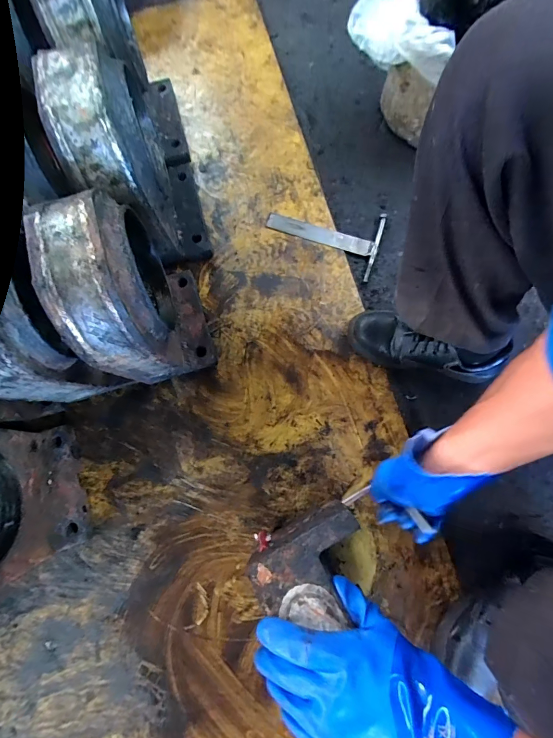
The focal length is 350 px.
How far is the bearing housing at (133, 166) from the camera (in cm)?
59.3
